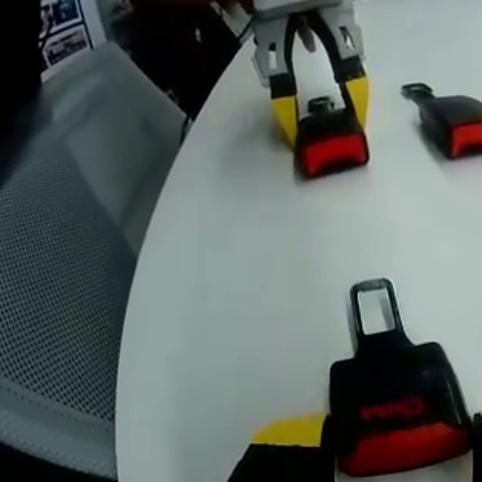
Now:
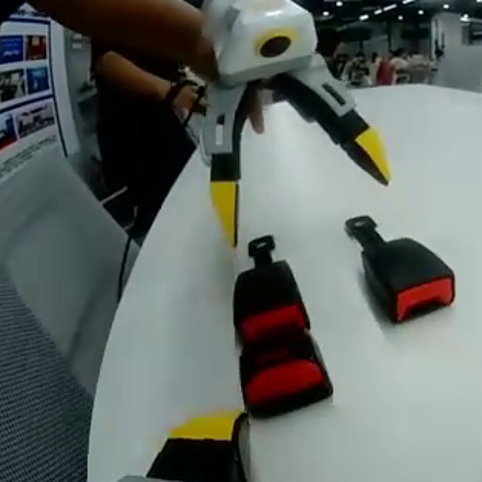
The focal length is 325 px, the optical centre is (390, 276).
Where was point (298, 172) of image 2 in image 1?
hidden
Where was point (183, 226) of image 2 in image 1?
[238, 99]
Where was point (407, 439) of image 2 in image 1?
[456, 246]
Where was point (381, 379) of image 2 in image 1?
[434, 199]
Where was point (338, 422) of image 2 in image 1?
[392, 230]
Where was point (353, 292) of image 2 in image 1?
[409, 136]
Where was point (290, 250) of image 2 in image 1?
hidden
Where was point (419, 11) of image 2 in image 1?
out of view
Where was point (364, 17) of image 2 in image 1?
out of view
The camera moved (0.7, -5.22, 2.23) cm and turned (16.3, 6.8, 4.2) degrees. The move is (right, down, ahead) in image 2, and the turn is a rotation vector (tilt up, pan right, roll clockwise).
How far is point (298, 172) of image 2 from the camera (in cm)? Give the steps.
Same point in image 1: hidden, so can't triangulate
Depth ≈ 48.2 cm
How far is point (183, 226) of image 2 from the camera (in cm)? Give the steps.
Same point in image 1: (238, 99)
Lens distortion: too large to triangulate
Depth ≈ 37.0 cm
